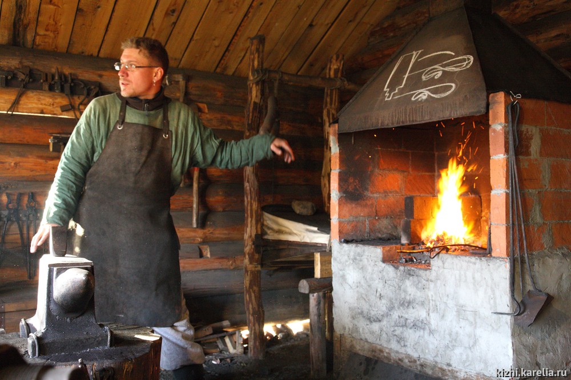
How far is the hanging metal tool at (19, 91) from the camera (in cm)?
439.1
